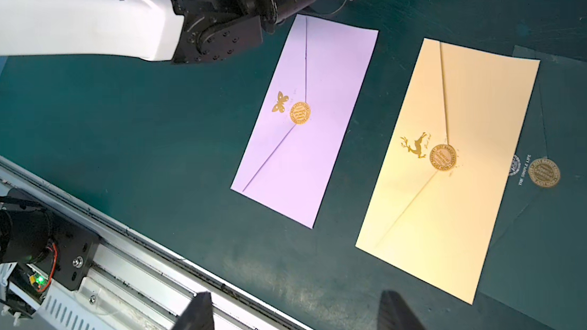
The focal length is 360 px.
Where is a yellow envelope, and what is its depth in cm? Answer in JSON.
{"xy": [473, 113], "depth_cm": 35.8}
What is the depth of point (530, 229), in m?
0.318
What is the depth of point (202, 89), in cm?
48.2
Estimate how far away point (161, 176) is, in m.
0.471
